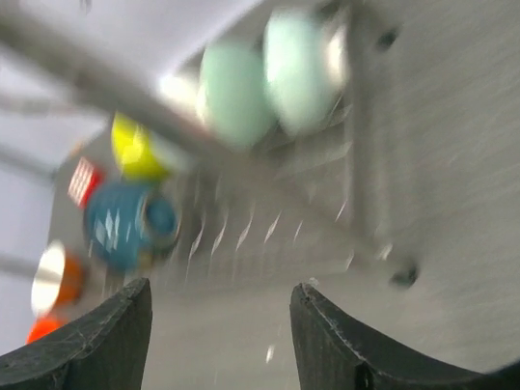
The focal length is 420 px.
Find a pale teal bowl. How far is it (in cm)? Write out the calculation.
Position in the image: (232, 69)
Edges: (223, 41), (249, 147)
Apparent span = √((249 - 223)² + (147 - 41)²) = 109 px
Actual span ≈ 10.5 cm
Distance = focal length × actual span / apparent span = 420 × 10.5 / 109 = 40.5 cm
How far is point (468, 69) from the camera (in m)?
0.373
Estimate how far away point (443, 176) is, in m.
0.365
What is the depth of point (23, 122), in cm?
88.5
